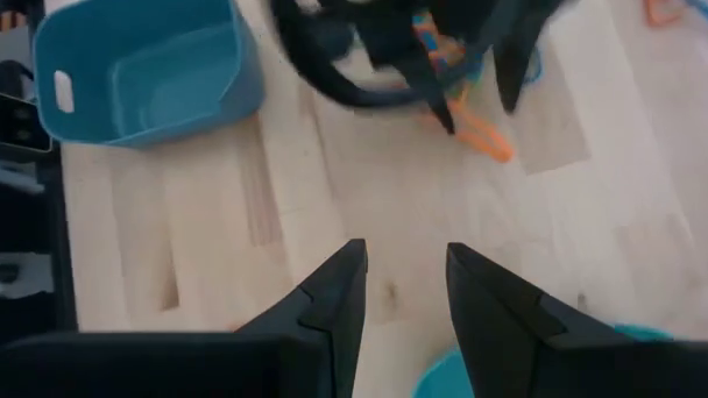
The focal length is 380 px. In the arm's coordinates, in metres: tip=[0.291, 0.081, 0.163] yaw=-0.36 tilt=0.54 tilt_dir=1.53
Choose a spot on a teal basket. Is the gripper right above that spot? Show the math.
Teal basket: pixel (151, 47)
Spot straight below the gripper: (432, 251)
Offset right in the picture ≈ -0.232 m
Offset up in the picture ≈ 0.172 m
Picture right, in the arm's axes = (cos(yaw), sin(yaw)) = (cos(-0.36), sin(-0.36)) = (0.936, -0.352)
Picture up, in the arm's axes = (-sin(yaw), cos(yaw)) = (0.352, 0.936)
Move = offset right * picture right + offset up * picture up = -0.232 * (0.936, -0.352) + 0.172 * (0.352, 0.936) = (-0.157, 0.243) m
New position = tip + move = (0.291, 0.081) + (-0.157, 0.243) = (0.134, 0.324) m
Distance to move = sqrt((-0.157)^2 + 0.243^2) = 0.289 m
Lined up (within 0.02 m)? 0.289 >= 0.02, so no
